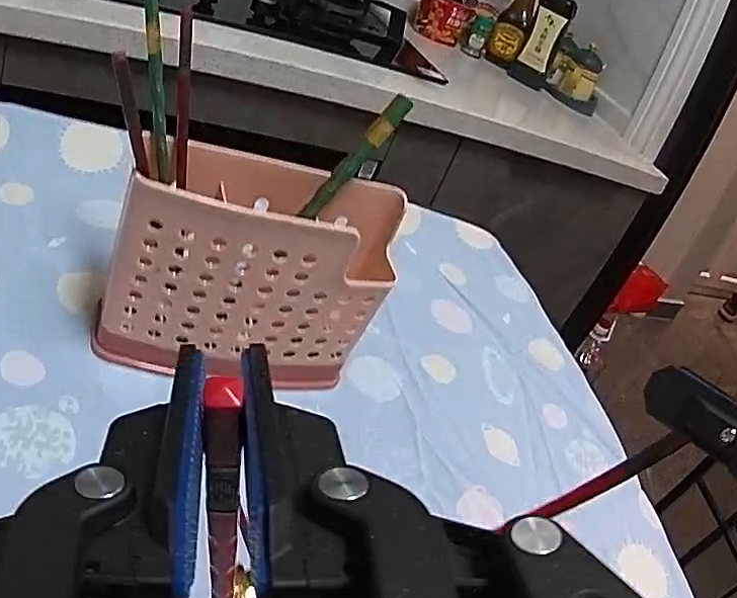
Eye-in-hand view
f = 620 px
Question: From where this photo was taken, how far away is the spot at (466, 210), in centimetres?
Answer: 110.3 centimetres

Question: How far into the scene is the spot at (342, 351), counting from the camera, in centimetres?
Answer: 45.4 centimetres

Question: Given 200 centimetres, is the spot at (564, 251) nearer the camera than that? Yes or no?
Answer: yes

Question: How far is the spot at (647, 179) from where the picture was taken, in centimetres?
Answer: 118.1 centimetres

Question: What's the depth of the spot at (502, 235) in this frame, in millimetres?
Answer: 1171 millimetres

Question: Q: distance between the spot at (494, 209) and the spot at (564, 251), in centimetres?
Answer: 23.8 centimetres

